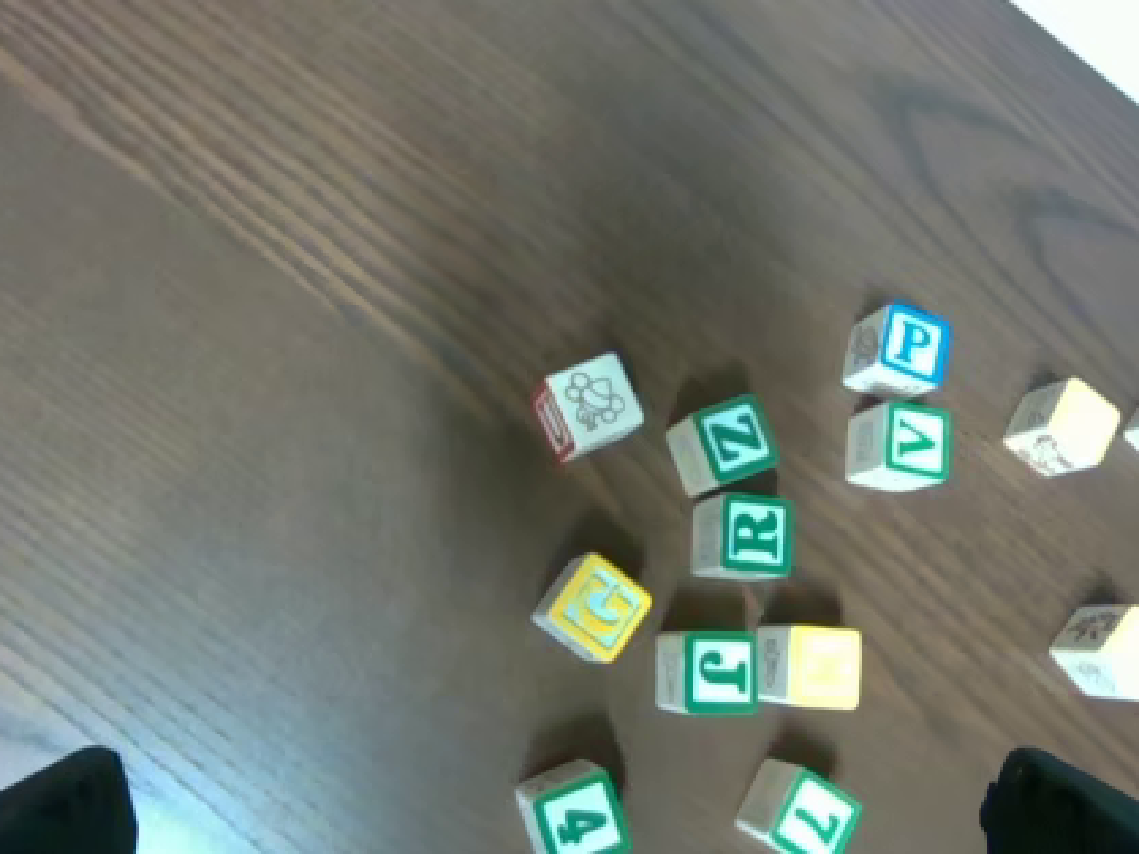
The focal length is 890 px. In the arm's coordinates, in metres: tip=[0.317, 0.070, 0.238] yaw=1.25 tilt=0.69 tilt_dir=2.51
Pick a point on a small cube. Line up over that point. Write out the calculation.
Small cube: pixel (1064, 425)
Where the gripper would land: (388, 700)
Error right in the image ≈ 0.282 m
Error up in the image ≈ 0.118 m
Image right, in the arm's axes = (cos(yaw), sin(yaw)) = (cos(1.25), sin(1.25)) = (0.315, 0.949)
Image up, in the arm's axes = (-sin(yaw), cos(yaw)) = (-0.949, 0.315)
Move = error right × image right + error up × image up = 0.282 × (0.315, 0.949) + 0.118 × (-0.949, 0.315) = (-0.023, 0.305) m
Target = tip + move = (0.317, 0.070) + (-0.023, 0.305) = (0.294, 0.375) m
Distance to move = √((-0.023)² + 0.305²) = 0.306 m
Lined up before the move (within 0.02 m)? 0.306 ≥ 0.02, so no
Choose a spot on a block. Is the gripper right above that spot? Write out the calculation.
Block: pixel (591, 610)
Where the gripper would land: (388, 700)
Error right in the image ≈ 0.069 m
Error up in the image ≈ 0.034 m
Image right, in the arm's axes = (cos(yaw), sin(yaw)) = (cos(1.25), sin(1.25)) = (0.315, 0.949)
Image up, in the arm's axes = (-sin(yaw), cos(yaw)) = (-0.949, 0.315)
Move = error right × image right + error up × image up = 0.069 × (0.315, 0.949) + 0.034 × (-0.949, 0.315) = (-0.011, 0.076) m
Target = tip + move = (0.317, 0.070) + (-0.011, 0.076) = (0.306, 0.146) m
Distance to move = √((-0.011)² + 0.076²) = 0.077 m
Lined up (within 0.02 m)? 0.077 ≥ 0.02, so no
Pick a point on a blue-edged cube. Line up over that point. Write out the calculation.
Blue-edged cube: pixel (901, 341)
Where the gripper would land: (388, 700)
Error right in the image ≈ 0.203 m
Error up in the image ≈ 0.148 m
Image right, in the arm's axes = (cos(yaw), sin(yaw)) = (cos(1.25), sin(1.25)) = (0.315, 0.949)
Image up, in the arm's axes = (-sin(yaw), cos(yaw)) = (-0.949, 0.315)
Move = error right × image right + error up × image up = 0.203 × (0.315, 0.949) + 0.148 × (-0.949, 0.315) = (-0.077, 0.239) m
Target = tip + move = (0.317, 0.070) + (-0.077, 0.239) = (0.240, 0.309) m
Distance to move = √((-0.077)² + 0.239²) = 0.251 m
Lined up before the move (within 0.02 m)? 0.251 ≥ 0.02, so no
